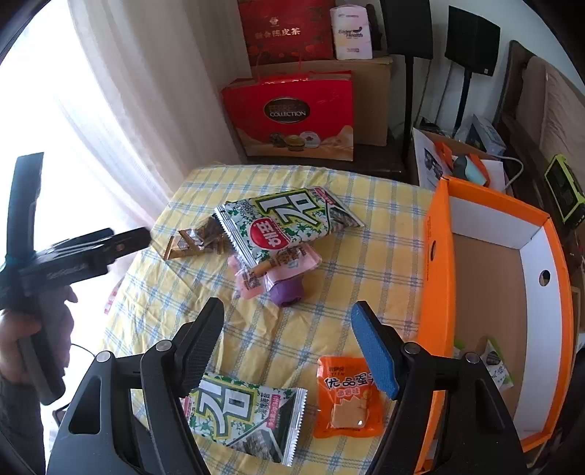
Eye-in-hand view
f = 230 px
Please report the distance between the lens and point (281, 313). 21.0 cm
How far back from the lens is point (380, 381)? 6.9 cm
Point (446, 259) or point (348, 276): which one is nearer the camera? point (446, 259)
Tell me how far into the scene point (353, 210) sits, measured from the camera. 25.9 cm
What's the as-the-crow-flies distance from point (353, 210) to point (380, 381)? 21.5 cm
